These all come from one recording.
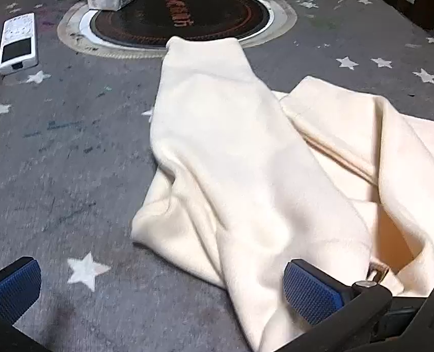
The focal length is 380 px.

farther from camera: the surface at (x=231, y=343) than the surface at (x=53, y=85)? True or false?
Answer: False.
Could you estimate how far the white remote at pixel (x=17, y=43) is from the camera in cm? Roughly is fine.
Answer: 38 cm.
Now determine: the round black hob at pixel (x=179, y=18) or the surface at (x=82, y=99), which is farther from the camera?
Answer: The round black hob at pixel (x=179, y=18).
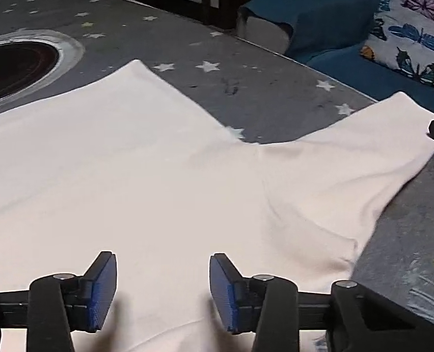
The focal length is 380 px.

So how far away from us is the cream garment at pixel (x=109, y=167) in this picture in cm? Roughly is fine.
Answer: 27 cm.
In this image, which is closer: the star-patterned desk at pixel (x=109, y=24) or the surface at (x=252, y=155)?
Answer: The surface at (x=252, y=155).
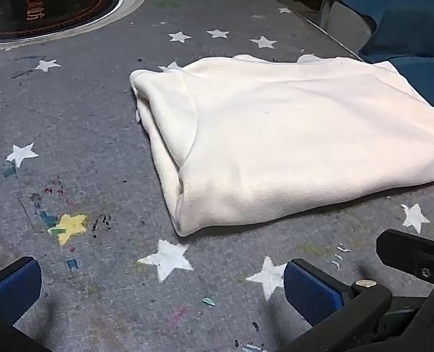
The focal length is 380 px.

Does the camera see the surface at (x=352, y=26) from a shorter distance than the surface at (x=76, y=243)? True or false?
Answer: False.
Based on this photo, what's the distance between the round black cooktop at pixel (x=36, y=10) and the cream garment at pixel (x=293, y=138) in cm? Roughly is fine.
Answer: 41 cm.
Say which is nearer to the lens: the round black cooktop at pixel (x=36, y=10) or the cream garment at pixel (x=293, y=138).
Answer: The cream garment.
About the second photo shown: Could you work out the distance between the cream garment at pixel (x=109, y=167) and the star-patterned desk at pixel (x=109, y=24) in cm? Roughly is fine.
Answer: 41 cm.
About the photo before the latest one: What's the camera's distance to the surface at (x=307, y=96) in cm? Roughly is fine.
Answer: 39 cm.
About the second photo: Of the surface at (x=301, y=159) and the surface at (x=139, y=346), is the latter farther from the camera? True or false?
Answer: False.
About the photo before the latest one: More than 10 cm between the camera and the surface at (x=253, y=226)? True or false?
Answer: True.
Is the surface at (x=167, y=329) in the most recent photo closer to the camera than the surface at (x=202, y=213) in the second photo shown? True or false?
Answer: True.
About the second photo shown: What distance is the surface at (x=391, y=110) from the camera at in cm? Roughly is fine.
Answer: 36 cm.
